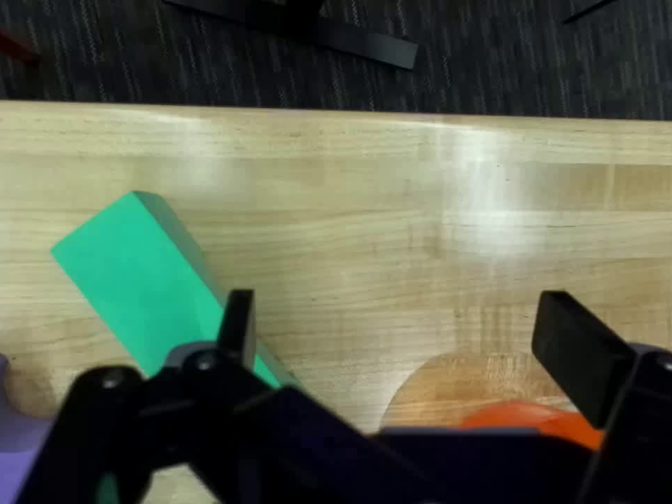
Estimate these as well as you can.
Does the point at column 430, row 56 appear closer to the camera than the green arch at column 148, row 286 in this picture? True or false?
False.
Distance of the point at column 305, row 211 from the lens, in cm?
27 centimeters.
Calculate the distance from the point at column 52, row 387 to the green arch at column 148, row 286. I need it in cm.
12 centimeters.
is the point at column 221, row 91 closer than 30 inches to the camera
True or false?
False.
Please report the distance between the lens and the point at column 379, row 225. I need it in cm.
27 centimeters.
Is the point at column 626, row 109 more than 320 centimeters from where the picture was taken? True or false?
False.
